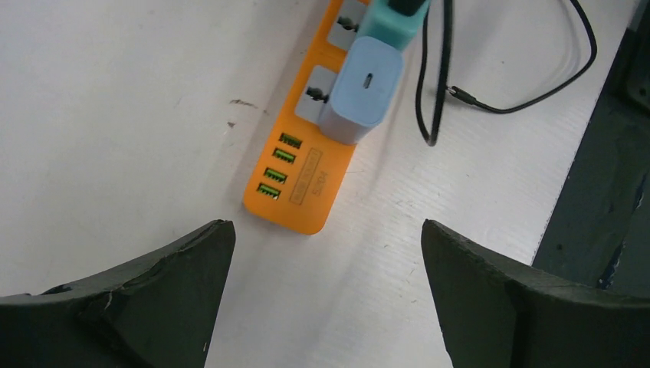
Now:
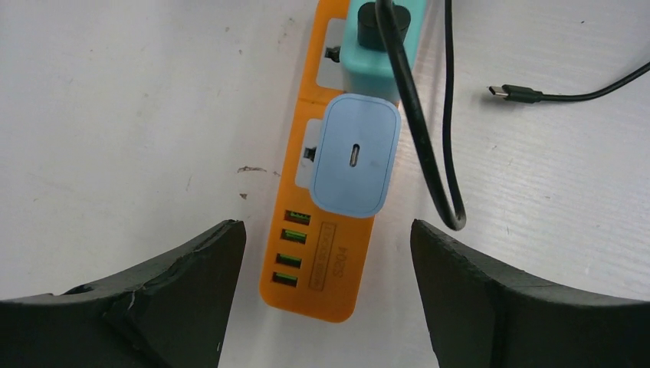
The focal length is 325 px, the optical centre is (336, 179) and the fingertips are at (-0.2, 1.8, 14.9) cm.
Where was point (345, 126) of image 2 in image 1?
[365, 59]
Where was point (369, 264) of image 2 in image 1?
[342, 190]
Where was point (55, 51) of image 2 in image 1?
out of view
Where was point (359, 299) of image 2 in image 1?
[330, 217]
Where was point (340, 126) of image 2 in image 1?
[361, 58]
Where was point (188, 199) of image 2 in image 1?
[175, 117]
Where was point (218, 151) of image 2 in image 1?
[215, 81]
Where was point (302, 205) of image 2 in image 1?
[297, 130]
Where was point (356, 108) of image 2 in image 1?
[376, 48]
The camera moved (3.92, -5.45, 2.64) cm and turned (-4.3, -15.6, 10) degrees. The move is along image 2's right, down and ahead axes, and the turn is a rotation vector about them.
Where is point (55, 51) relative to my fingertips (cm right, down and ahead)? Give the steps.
In image 1: out of view, so can't triangulate
Depth ≈ 20.2 cm
Right of the camera ≈ -18.2 cm
Down from the camera ≈ -8.2 cm
From the fingertips = (right, down, depth) − fingertips = (-18.2, -8.2, 20.2) − (-0.2, 1.8, 14.9) = (-18.0, -10.0, 5.3) cm
Is that point where the fingertips would close? no
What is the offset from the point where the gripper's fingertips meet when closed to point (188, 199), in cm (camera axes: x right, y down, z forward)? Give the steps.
In image 1: (175, 117)
Lens distortion: small
Corrected for the turn = (175, 117) rotated by (4.3, 15.6, -10) degrees = (263, 118)
Disparity in y = 118 − 199 = -81 px
Pixels from centre = 118 − 179 = -61 px
Depth = (focal length × move down − pixels from centre × move ahead) ÷ disparity = (325 × (-5.45) − (-61) × 2.64) ÷ (-81) = (-1771.25 − (-161.04)) ÷ (-81) = -1610.21 ÷ (-81) = 19.9 cm
Right of the camera ≈ -9.2 cm
Down from the camera ≈ 1.3 cm
From the fingertips = (right, down, depth) − fingertips = (-9.2, 1.3, 19.9) − (-0.2, 1.8, 14.9) = (-9.0, -0.5, 5.0) cm
Is that point where the fingertips would close? no
